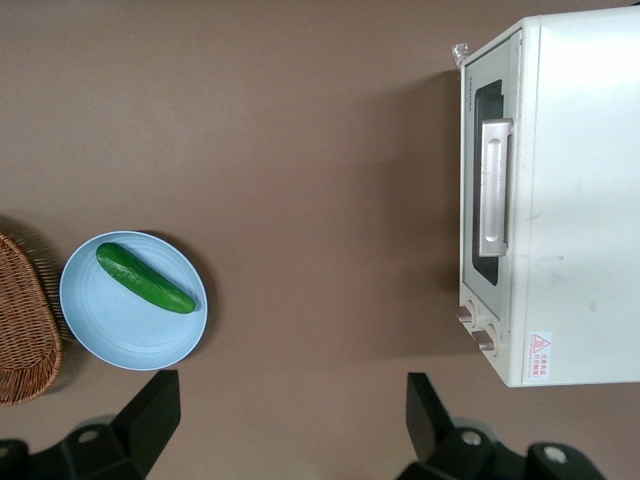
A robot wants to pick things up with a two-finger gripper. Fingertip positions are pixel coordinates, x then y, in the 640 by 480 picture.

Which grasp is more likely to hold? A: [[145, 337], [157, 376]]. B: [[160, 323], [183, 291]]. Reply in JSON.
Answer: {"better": "A", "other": "too_narrow"}

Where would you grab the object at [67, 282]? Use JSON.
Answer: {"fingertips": [[56, 263], [97, 280]]}

